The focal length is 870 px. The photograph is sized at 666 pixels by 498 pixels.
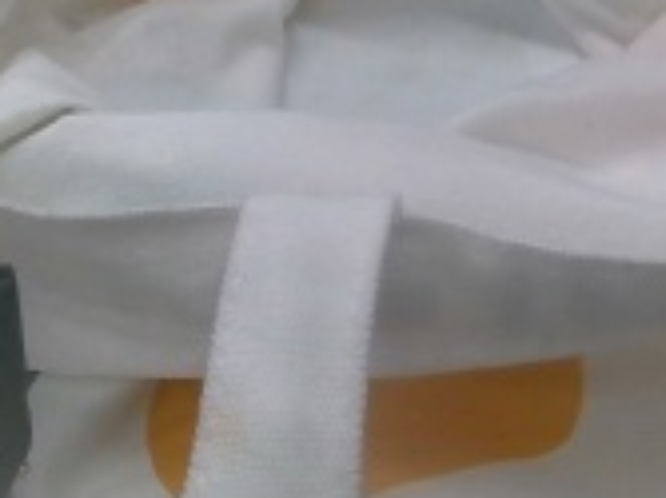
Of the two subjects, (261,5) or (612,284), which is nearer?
(612,284)

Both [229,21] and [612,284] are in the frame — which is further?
[229,21]

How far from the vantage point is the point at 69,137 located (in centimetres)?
18.7

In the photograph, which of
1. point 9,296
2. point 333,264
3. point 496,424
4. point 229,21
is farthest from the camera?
point 229,21

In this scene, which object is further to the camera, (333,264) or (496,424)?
(496,424)

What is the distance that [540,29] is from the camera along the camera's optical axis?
307 mm

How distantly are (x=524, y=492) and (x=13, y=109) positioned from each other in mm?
135

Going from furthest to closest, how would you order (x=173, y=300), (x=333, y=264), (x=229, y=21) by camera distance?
(x=229, y=21)
(x=173, y=300)
(x=333, y=264)

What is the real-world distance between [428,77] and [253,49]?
0.201 feet

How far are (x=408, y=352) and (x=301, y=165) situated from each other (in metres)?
0.05

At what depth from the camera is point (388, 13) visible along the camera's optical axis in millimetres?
327

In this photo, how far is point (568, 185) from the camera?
19.0 cm

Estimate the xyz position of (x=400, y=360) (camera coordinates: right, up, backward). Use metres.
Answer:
(0.012, -0.020, -0.158)

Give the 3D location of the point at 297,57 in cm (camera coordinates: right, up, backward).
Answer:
(-1.3, 6.8, -31.1)

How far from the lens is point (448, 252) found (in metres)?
0.14

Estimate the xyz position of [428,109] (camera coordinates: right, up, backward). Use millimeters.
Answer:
(31, 45, -282)

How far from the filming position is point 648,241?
177 millimetres

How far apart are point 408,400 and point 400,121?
0.12 meters

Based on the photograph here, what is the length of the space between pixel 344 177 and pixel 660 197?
0.255 feet

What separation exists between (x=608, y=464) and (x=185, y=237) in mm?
95

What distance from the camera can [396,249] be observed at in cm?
14.2

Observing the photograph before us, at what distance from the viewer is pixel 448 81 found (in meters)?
0.29

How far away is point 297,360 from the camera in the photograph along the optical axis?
11.7cm
